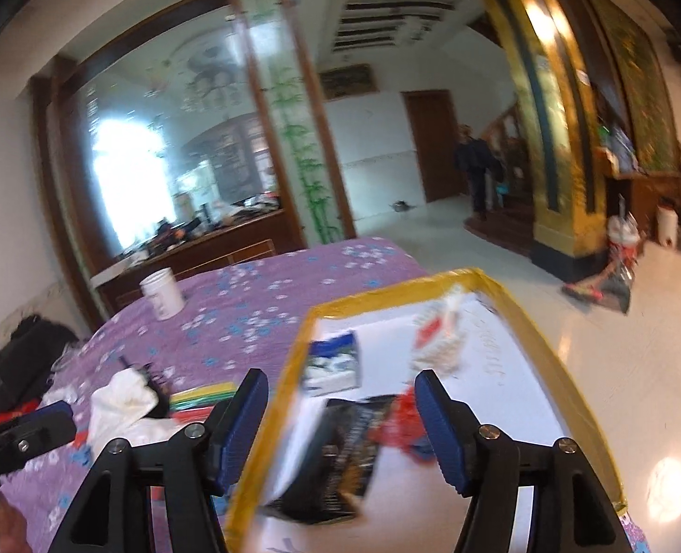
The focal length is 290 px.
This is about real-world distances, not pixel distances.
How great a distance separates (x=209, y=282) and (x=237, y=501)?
2.253 ft

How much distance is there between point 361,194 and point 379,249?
166.93 inches

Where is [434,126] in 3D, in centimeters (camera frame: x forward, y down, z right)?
(445.3, -270.9, 166.3)

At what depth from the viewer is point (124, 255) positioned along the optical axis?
1.329m

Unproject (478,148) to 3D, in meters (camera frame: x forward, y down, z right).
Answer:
(2.598, -1.390, 1.463)

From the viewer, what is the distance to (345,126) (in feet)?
14.010

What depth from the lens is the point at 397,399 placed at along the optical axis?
0.205 metres

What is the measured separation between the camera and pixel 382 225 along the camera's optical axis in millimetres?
4142

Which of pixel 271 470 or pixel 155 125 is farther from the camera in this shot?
pixel 155 125

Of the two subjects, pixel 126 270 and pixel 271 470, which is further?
pixel 126 270

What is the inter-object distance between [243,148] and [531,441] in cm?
155.0

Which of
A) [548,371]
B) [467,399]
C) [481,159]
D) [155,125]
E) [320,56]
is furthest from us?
[320,56]

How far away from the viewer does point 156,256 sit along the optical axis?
1.259 meters

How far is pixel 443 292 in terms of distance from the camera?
35.0 centimetres

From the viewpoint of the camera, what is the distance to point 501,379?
21.7 centimetres

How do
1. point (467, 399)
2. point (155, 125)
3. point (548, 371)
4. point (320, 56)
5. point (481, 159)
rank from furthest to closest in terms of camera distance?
1. point (320, 56)
2. point (481, 159)
3. point (155, 125)
4. point (467, 399)
5. point (548, 371)

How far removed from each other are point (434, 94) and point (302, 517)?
18.483ft

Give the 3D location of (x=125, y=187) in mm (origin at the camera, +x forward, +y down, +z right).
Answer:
(1291, -558, -1267)

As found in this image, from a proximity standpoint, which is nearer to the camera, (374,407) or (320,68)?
(374,407)

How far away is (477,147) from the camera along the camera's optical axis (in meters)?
2.601

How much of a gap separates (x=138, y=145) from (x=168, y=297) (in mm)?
1244

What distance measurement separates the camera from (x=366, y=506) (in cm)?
15.1

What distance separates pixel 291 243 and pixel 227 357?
1001 millimetres
